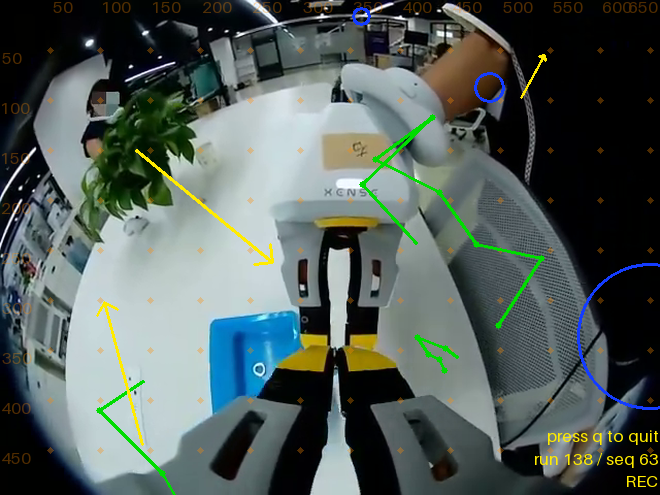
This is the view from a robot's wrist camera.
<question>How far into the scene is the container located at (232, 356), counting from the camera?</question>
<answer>The container located at (232, 356) sits 251 mm from the camera.</answer>
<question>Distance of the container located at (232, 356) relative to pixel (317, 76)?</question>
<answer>A string stretched from pixel (317, 76) to the container located at (232, 356) would measure 5456 mm.</answer>
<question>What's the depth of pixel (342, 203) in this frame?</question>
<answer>Relative to the camera, pixel (342, 203) sits at a depth of 76 mm.</answer>
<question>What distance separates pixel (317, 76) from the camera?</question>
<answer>The depth at pixel (317, 76) is 3857 mm.</answer>
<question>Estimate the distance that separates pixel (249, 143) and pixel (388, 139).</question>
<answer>The distance of pixel (249, 143) from pixel (388, 139) is about 733 mm.</answer>
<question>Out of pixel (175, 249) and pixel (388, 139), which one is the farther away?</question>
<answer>Comparing how far pixel (175, 249) and pixel (388, 139) are from the camera, the farther is pixel (175, 249).</answer>
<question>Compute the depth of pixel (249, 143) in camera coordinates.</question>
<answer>As far as I can tell, pixel (249, 143) is 652 mm from the camera.</answer>
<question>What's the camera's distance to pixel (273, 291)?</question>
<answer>The estimated depth of pixel (273, 291) from the camera is 320 mm.</answer>
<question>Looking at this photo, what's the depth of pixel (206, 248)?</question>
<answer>In this image, the depth of pixel (206, 248) is roughly 388 mm.</answer>
